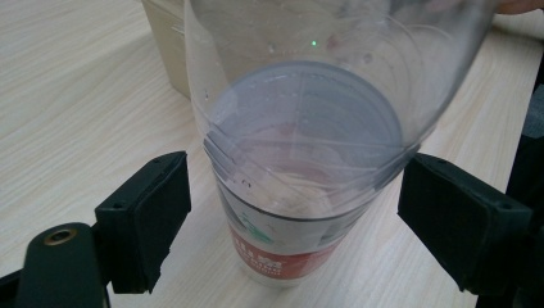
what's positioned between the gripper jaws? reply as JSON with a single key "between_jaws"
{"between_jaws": "clear plastic and printed cup"}
Say whether point 173,113 is located less than 14cm from the camera that shot this.
nope
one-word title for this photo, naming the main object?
Cup
I want to know how far point 87,285 is from the camera. (in centimetres)
4.9cm
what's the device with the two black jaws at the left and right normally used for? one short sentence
It is used to grasp and move objects.
